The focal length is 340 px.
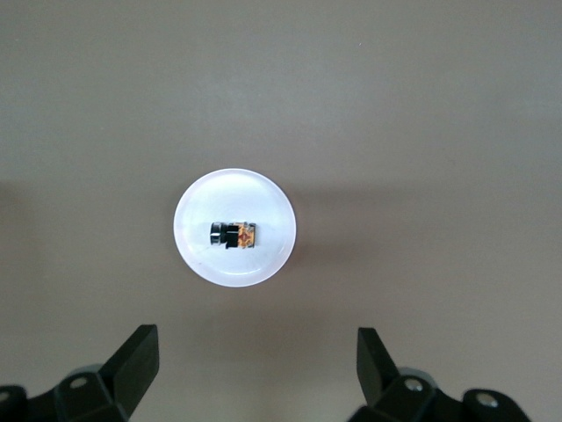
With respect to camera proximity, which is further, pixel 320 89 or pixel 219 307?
pixel 219 307

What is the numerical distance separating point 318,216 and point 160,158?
0.841 feet

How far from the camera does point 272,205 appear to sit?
518mm

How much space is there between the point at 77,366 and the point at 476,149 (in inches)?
29.22

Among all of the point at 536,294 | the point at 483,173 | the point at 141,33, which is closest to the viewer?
the point at 141,33

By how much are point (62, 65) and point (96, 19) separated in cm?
8.1

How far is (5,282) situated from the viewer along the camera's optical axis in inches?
21.63

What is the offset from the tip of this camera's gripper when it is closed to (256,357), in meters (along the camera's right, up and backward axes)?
(-0.034, -0.187, -0.412)

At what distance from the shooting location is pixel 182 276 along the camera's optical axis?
1.800ft

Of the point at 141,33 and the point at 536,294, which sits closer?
the point at 141,33

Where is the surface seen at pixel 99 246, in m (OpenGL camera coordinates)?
(-0.292, -0.054, -0.538)

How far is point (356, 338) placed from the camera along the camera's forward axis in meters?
0.569

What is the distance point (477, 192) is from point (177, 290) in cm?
49.9

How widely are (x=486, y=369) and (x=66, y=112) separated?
0.797 m

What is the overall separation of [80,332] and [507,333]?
720mm

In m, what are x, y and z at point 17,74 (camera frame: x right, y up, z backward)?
(-0.385, 0.200, -0.488)

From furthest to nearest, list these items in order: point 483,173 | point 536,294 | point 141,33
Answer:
point 536,294 → point 483,173 → point 141,33

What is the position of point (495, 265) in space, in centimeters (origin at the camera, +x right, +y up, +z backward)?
(34.4, -8.5, -54.6)

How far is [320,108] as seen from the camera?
1.636 feet

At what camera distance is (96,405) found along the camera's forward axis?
9.6 centimetres

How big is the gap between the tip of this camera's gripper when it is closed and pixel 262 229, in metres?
0.366

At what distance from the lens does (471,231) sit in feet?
1.756

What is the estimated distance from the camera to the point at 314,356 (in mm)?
576

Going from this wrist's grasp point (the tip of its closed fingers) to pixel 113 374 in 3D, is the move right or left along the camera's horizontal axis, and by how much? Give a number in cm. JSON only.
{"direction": "left", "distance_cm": 4.6}

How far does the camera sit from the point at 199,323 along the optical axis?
1.852ft

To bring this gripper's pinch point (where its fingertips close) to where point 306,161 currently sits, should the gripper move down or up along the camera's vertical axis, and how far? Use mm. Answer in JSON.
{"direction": "up", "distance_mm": 137}
